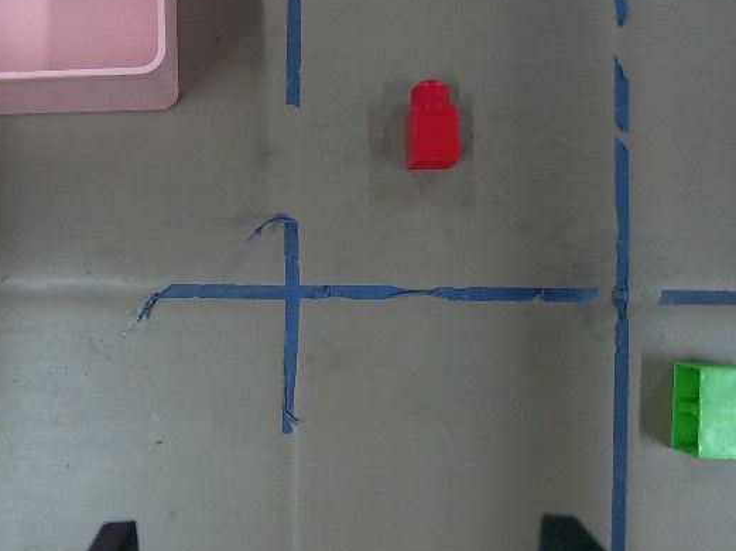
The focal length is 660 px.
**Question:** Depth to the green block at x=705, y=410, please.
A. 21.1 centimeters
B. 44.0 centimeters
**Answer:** B

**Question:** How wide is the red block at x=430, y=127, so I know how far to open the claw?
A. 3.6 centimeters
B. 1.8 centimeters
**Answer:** A

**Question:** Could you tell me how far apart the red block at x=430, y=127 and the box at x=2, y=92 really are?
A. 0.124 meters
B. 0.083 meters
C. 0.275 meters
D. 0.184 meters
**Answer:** C

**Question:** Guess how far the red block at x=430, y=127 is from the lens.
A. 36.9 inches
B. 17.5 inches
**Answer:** B

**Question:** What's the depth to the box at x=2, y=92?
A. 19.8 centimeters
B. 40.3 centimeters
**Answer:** B

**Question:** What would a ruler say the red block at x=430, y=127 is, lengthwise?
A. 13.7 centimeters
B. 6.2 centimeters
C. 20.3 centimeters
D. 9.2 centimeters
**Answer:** B

